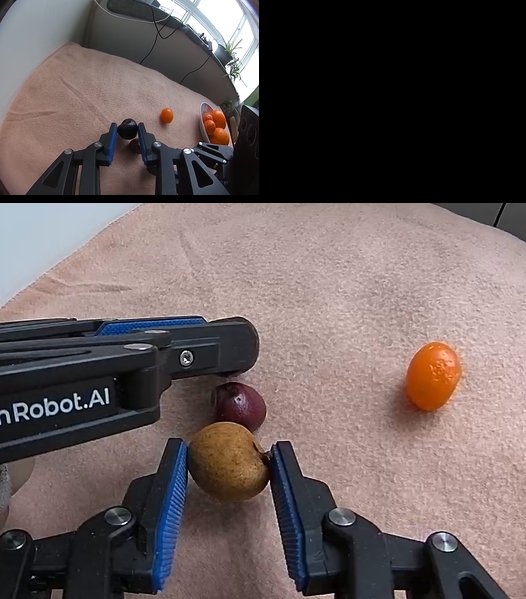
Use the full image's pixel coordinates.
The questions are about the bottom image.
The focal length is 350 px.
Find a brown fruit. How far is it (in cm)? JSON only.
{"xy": [229, 469], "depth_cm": 11.0}
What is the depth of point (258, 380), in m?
0.163
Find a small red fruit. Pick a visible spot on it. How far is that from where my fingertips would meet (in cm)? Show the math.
Where the fingertips would meet: pixel (227, 458), depth ~ 12.9 cm
Small red fruit: pixel (240, 403), depth ~ 14.1 cm
Ahead = object depth - fingertip depth = 14.1 - 12.9 = 1.2 cm
Right of the fingertips ~ 0.5 cm
Down from the fingertips ~ -2.0 cm
Straight-line distance = sqrt(ahead**2 + right**2 + down**2) = sqrt(1.2**2 + 0.5**2 + (-2.0)**2) = 2.4 cm
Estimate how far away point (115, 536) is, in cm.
7.0
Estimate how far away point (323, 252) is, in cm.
20.4
